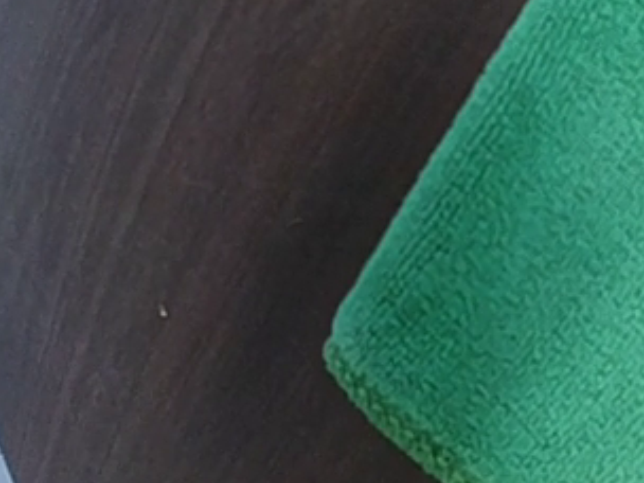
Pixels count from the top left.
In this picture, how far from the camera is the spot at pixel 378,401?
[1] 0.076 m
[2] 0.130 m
[2]
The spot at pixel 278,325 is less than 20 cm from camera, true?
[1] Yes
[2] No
[1]
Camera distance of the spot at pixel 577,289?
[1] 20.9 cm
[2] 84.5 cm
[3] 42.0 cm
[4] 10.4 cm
[4]
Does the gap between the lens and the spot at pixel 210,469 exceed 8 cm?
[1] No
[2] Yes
[2]
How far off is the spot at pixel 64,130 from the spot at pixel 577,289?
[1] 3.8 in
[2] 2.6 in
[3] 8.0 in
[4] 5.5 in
[3]
